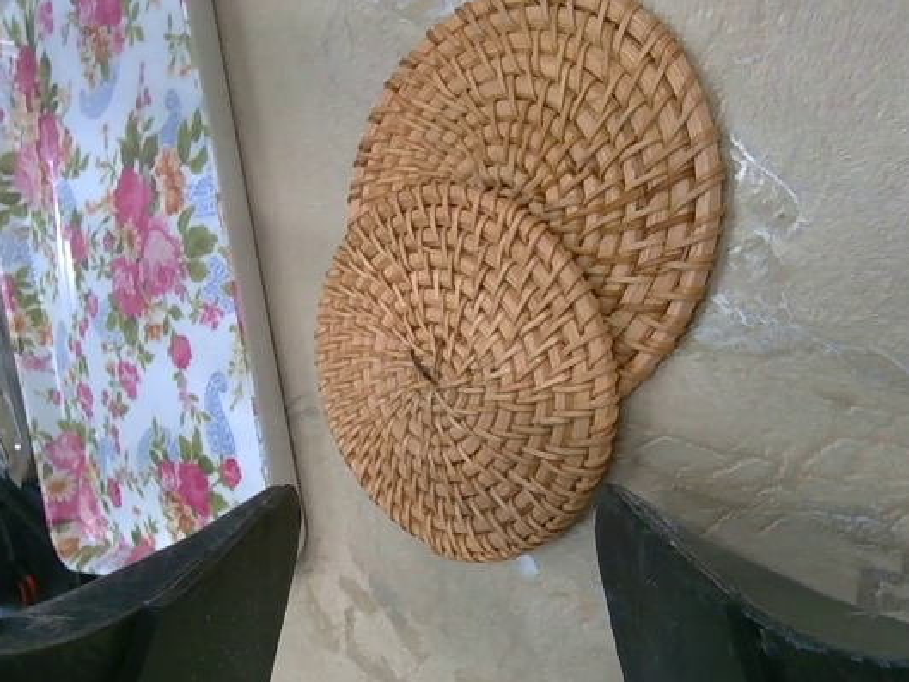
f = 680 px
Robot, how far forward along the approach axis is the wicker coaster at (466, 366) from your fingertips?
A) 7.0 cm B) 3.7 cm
B
